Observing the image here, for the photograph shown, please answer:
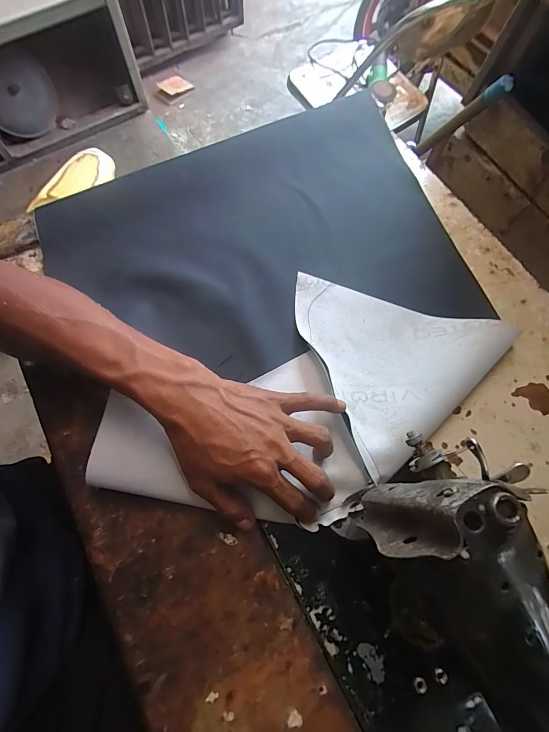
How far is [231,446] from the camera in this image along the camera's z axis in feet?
0.868

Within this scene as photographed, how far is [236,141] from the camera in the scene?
47.2 cm

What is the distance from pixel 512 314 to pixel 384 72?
115.3cm

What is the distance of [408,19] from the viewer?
2.522 feet

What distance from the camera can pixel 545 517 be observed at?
340 millimetres

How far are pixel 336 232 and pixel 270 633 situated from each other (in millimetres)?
436

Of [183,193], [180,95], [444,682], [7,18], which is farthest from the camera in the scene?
[180,95]

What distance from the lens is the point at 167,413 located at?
261 millimetres

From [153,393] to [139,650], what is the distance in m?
0.222

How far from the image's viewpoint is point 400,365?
1.239 feet

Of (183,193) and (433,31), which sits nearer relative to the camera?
(183,193)

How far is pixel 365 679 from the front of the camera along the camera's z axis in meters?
0.288

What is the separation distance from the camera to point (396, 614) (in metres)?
0.304

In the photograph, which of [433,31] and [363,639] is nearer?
[363,639]

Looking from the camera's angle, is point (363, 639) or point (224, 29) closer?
point (363, 639)

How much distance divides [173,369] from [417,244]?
36.0 centimetres

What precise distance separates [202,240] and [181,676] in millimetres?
444

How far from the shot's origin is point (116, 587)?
29.3 centimetres

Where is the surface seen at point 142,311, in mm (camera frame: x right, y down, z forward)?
(-156, -64, 387)

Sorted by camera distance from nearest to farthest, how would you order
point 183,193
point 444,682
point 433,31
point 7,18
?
point 444,682
point 183,193
point 433,31
point 7,18

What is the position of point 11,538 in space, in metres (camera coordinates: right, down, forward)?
(-0.269, 0.174, 0.328)

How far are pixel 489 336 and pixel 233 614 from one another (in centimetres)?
36.6

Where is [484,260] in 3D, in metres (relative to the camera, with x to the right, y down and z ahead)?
(0.260, -0.132, 0.441)
